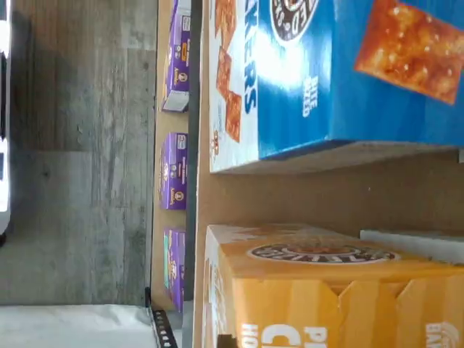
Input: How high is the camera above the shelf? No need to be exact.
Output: 33 centimeters.
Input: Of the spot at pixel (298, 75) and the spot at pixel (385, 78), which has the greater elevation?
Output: The spot at pixel (385, 78).
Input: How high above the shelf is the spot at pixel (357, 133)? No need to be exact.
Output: 21 centimeters.
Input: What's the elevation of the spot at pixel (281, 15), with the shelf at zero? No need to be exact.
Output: 16 centimeters.
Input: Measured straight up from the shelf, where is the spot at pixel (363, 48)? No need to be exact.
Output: 21 centimeters.
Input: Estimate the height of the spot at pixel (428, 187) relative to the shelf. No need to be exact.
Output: 0 centimeters.
